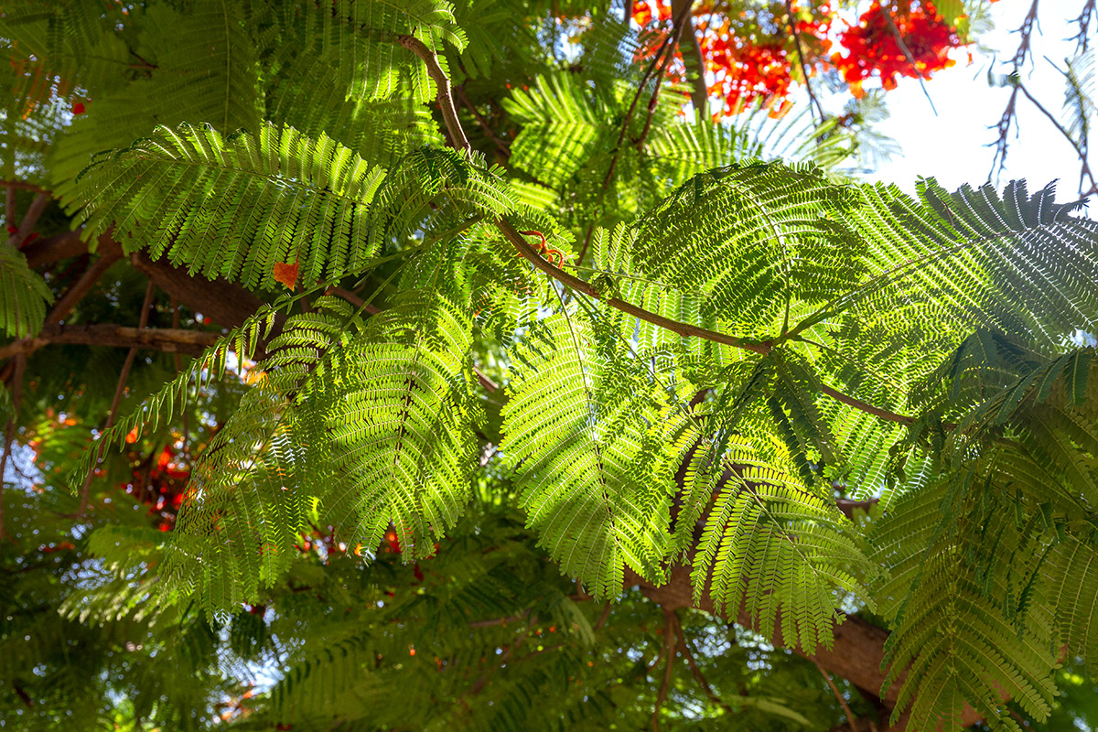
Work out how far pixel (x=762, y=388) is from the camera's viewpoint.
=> The camera is 27.7 in from pixel (x=762, y=388).
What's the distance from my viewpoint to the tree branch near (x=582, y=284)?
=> Maybe 29.6 in.
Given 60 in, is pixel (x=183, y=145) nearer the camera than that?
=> Yes.
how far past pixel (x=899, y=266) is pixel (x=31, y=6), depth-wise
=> by 10.5 in
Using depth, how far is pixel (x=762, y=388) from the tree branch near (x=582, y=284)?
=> Somewhere around 6.6 in.
